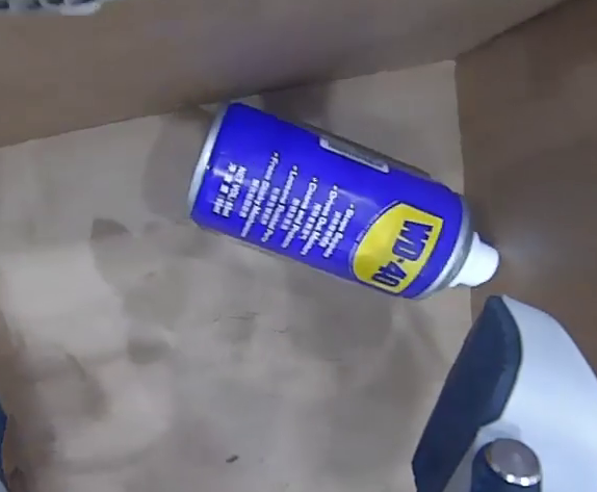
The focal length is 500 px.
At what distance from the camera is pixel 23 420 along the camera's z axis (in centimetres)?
21.7

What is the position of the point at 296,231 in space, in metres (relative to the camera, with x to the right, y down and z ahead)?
(-0.002, -0.003, 0.173)

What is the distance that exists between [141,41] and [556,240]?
139 mm

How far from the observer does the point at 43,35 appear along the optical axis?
93 millimetres

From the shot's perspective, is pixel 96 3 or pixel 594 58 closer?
pixel 96 3

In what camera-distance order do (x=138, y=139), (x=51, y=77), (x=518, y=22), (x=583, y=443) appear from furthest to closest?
(x=138, y=139)
(x=518, y=22)
(x=51, y=77)
(x=583, y=443)

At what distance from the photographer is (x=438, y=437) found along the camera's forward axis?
0.097 meters

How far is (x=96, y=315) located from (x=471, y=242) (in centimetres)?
15.7

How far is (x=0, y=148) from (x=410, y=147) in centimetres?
16.9

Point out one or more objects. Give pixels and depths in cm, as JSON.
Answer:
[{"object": "blue spray can", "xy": [333, 202], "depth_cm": 17.0}]

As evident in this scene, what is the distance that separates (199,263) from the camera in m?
0.215

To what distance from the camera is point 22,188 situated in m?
0.203

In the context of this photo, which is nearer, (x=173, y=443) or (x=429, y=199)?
(x=429, y=199)

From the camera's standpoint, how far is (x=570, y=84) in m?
0.152

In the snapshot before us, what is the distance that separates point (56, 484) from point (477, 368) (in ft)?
0.707

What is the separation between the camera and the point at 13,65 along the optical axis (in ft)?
0.345

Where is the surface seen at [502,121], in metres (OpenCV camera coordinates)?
(0.071, -0.042, 0.188)

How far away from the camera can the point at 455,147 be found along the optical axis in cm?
21.9
